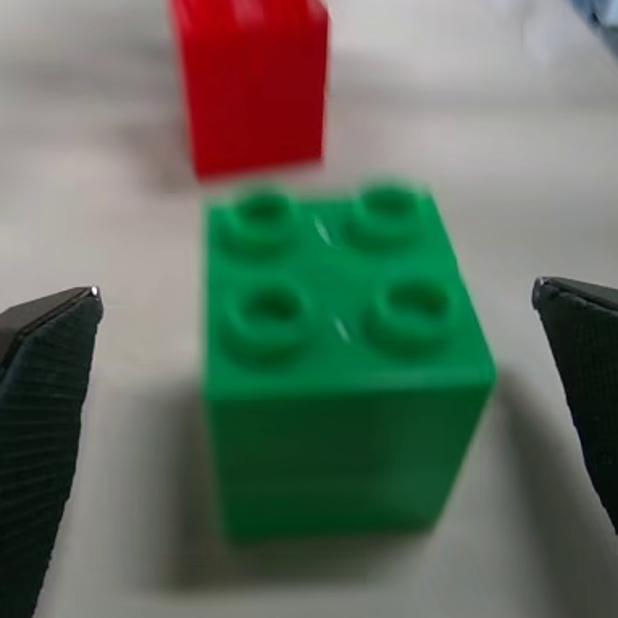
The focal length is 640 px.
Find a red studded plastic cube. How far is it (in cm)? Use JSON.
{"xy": [250, 25], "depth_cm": 12.8}
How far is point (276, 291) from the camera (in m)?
0.075
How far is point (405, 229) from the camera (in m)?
0.081
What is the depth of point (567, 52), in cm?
19.2
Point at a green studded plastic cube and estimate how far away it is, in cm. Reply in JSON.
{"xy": [350, 371], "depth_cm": 7.0}
